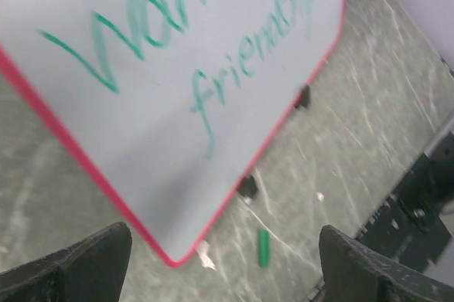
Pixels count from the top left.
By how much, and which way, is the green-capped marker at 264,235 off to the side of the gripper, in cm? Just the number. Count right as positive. +3.6
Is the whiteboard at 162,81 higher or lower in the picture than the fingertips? Higher
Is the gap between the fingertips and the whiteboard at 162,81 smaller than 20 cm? Yes
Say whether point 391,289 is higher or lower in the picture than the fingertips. Lower
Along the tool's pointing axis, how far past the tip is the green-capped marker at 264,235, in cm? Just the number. 12.3
